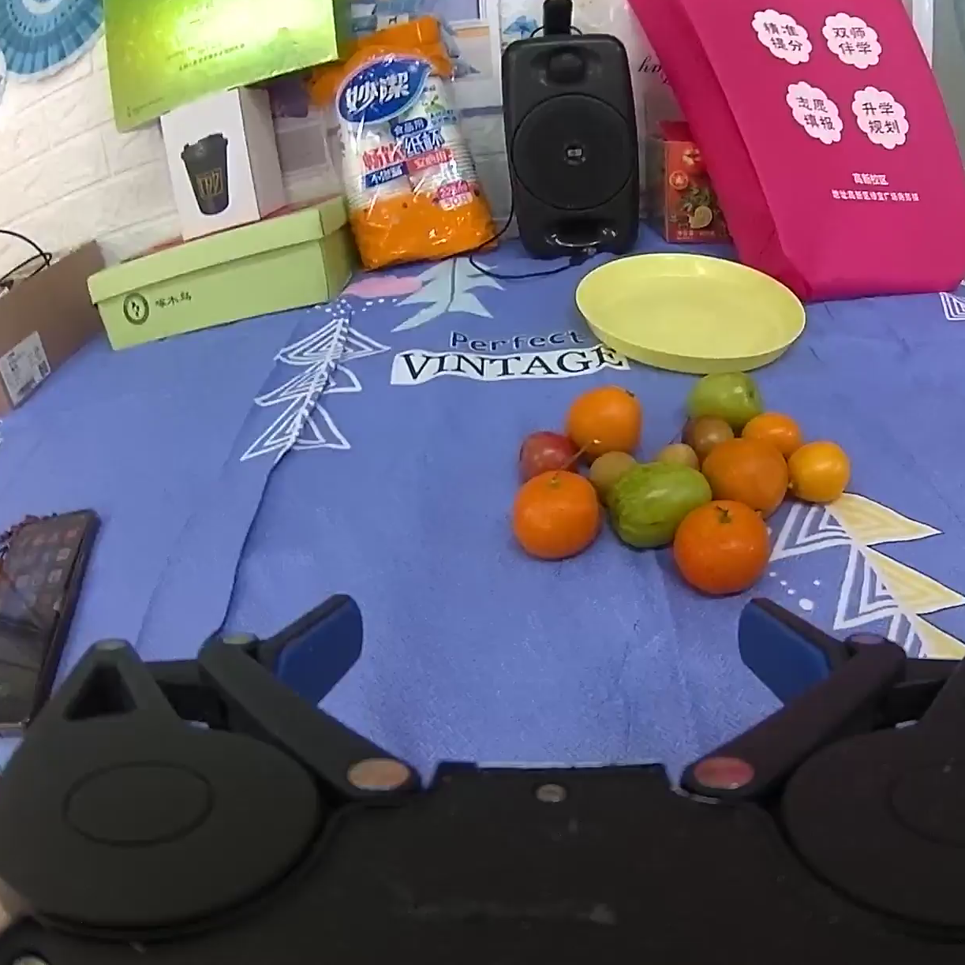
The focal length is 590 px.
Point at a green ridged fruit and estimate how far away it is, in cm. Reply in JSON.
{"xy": [656, 503], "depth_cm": 25.6}
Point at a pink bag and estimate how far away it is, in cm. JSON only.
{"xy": [802, 121], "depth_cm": 45.4}
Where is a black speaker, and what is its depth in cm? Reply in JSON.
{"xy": [570, 144], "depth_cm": 50.4}
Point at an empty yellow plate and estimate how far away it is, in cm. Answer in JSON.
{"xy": [690, 309], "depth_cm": 46.6}
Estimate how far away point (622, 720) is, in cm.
19.8
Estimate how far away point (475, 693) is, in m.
0.21
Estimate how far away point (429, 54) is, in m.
0.51
